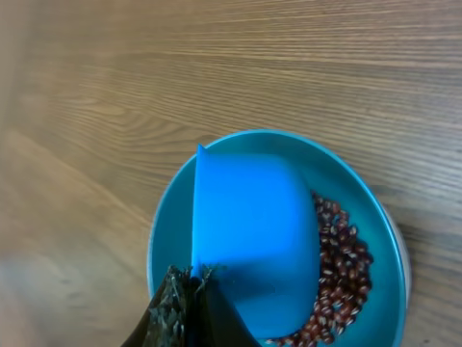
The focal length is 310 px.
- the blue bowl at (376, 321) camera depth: 180 millimeters
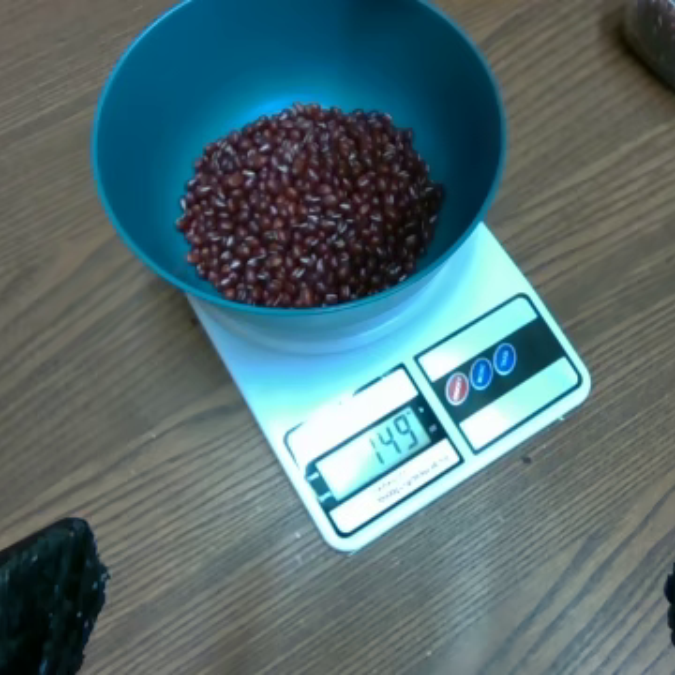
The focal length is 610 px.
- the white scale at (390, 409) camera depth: 293 millimeters
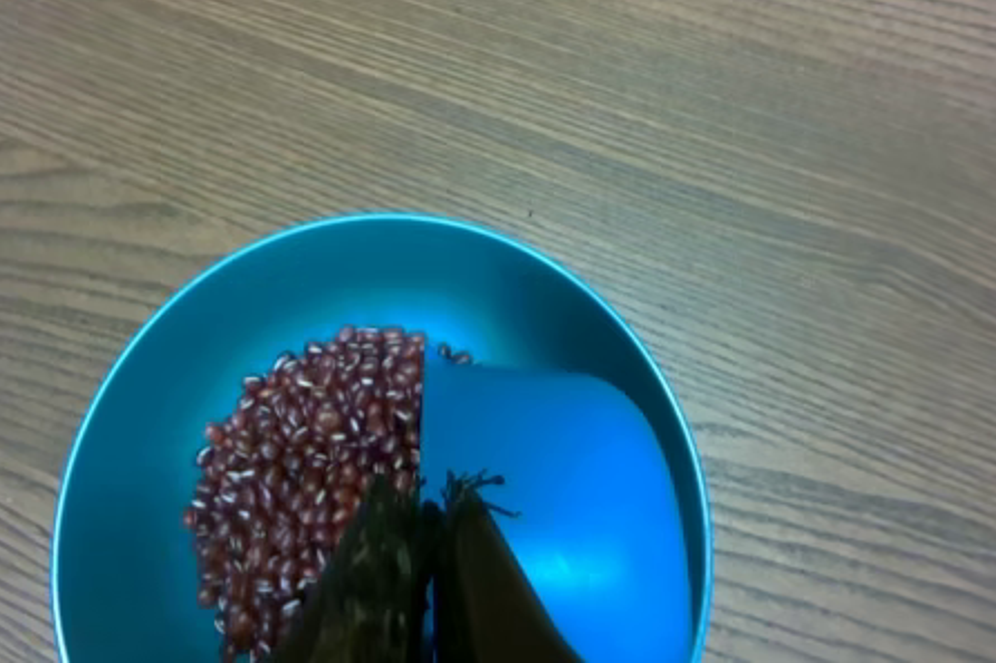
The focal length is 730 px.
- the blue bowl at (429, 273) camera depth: 231 millimeters
